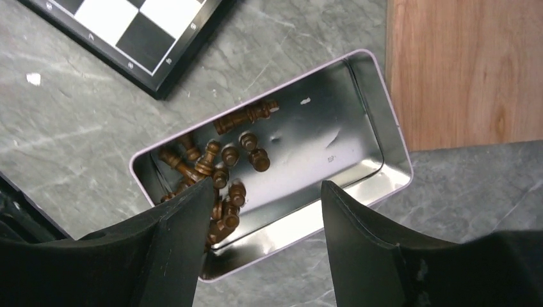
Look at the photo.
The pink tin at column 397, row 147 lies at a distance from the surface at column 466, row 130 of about 8.7cm.
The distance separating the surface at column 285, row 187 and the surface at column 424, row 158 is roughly 14.3cm.
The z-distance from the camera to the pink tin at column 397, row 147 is 22.8cm.
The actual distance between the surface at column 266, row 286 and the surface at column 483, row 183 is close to 25.1cm.
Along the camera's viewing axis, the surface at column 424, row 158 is 27.5cm out.
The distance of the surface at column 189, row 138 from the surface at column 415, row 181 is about 22.2cm.
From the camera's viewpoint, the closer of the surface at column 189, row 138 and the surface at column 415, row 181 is the surface at column 189, row 138.
